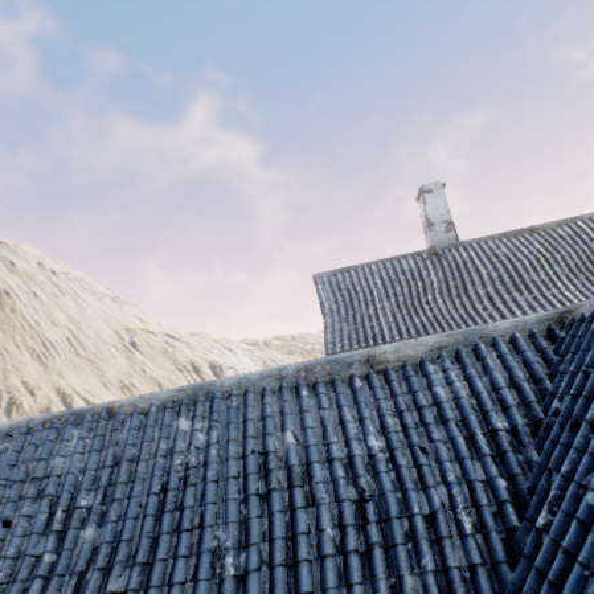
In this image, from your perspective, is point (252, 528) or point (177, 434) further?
point (177, 434)

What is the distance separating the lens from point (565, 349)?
3775 millimetres

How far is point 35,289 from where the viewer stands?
77.8m

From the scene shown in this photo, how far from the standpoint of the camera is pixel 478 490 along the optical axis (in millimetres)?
3156

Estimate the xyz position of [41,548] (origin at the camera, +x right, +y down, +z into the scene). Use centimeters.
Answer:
(-231, 229, 368)

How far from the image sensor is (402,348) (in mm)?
4358

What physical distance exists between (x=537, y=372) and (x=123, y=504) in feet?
13.3

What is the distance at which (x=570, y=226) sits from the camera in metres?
14.0

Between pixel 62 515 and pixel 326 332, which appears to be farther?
pixel 326 332

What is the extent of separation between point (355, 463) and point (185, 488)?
1.57m

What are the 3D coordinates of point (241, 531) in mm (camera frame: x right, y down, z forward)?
(-464, 1981, 3373)

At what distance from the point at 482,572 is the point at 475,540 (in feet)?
0.70

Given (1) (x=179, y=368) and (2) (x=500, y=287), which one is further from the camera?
(1) (x=179, y=368)

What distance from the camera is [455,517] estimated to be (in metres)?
3.08

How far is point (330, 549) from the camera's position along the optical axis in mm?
3065

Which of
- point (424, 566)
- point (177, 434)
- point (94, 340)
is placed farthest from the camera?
point (94, 340)

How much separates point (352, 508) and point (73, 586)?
241 cm

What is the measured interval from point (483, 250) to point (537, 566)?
12.8 meters

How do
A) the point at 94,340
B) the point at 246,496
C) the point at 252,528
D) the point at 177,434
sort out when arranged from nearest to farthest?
the point at 252,528
the point at 246,496
the point at 177,434
the point at 94,340

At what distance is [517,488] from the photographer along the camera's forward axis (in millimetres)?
3121

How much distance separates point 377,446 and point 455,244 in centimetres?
1229

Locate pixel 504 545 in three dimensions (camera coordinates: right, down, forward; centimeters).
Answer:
(154, 185, 289)

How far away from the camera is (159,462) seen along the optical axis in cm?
400
